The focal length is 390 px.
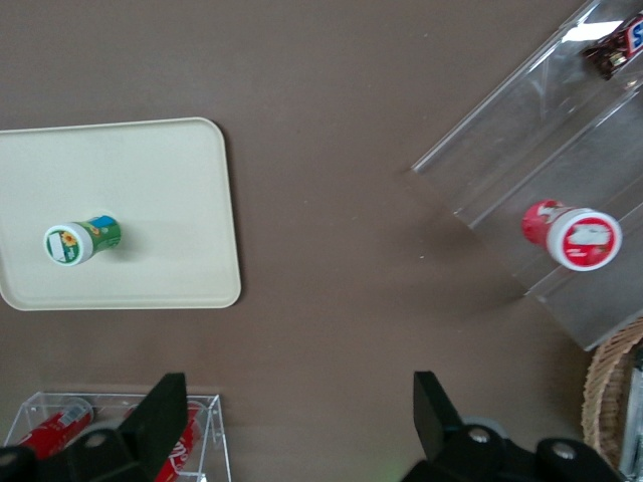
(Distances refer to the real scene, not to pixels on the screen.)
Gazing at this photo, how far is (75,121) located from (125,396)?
433mm

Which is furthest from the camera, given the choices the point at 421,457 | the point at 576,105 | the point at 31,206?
the point at 421,457

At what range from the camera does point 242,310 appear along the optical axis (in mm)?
574

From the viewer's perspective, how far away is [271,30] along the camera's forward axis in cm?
47.5

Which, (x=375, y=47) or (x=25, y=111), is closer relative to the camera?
(x=375, y=47)

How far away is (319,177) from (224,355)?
31.2 cm

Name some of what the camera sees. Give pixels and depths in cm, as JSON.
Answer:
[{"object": "tray", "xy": [181, 201], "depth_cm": 53.8}, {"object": "gum", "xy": [80, 239], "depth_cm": 47.7}]

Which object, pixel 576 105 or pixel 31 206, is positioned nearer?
pixel 576 105

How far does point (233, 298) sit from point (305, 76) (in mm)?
320

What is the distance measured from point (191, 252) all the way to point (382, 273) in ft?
0.898

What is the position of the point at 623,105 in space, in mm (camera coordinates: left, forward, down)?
(-339, 437, -155)

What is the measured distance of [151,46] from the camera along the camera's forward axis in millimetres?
493

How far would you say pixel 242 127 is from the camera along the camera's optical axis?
1.665 feet

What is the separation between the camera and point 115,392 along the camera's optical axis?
631 millimetres

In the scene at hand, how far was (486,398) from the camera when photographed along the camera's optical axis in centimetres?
57.3

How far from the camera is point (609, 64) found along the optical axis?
415mm

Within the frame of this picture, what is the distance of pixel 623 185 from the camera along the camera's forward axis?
0.439m

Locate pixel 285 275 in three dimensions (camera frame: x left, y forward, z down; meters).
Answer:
(0.058, 0.554, 0.049)
